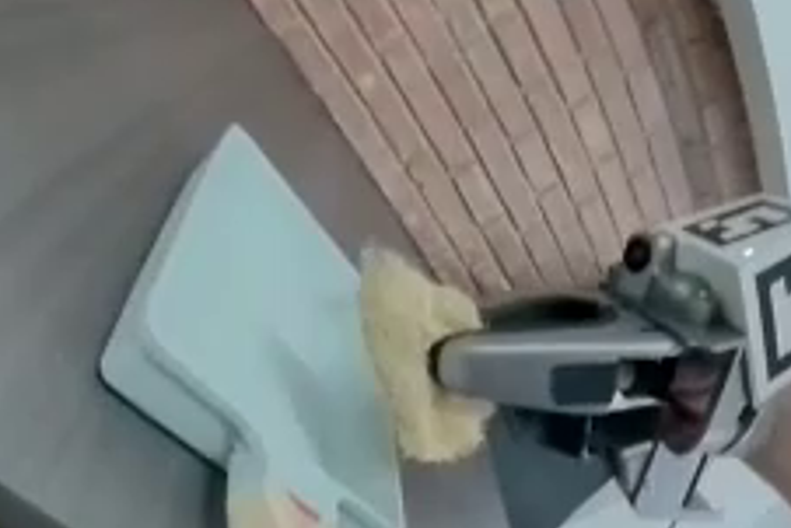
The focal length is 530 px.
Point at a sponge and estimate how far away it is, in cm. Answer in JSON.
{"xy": [411, 354], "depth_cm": 21.3}
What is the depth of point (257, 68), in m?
0.56
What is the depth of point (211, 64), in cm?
42.6
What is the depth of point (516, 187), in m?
0.91
